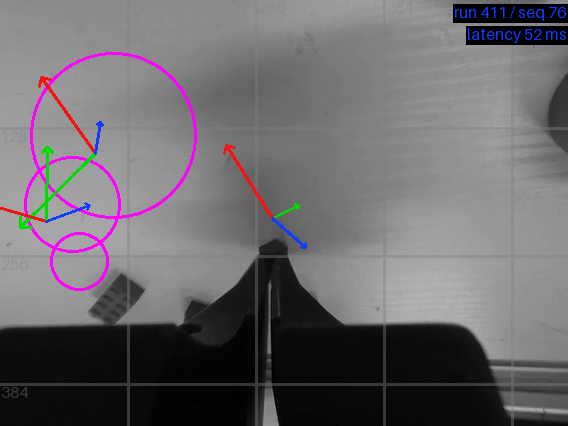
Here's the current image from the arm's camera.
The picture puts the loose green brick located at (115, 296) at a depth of 181 millimeters.
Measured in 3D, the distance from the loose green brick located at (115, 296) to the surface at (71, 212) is 48 millimeters.
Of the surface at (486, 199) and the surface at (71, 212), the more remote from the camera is the surface at (71, 212).
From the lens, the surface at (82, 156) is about 150 millimeters away.
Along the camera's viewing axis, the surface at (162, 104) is 132 millimeters out.
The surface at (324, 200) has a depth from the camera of 141 millimeters.
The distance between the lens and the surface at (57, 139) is 147 millimeters.
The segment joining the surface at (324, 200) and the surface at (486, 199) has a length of 60 millimeters.
